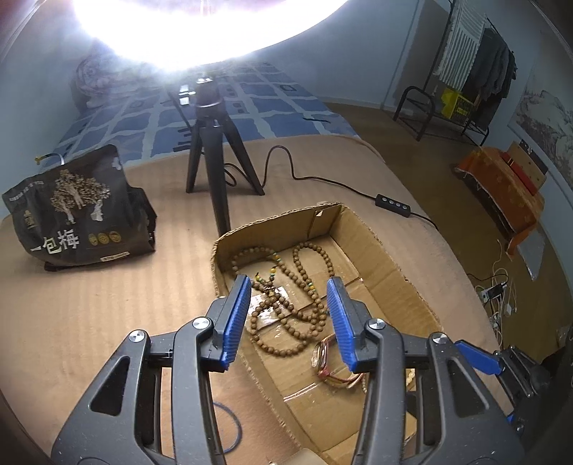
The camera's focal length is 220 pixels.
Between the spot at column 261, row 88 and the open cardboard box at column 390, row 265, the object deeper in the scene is the spot at column 261, row 88.
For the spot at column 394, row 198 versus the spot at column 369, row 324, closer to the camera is the spot at column 369, row 324.
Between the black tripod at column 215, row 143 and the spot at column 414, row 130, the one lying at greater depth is the spot at column 414, row 130.
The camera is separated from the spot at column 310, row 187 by 0.372 m.
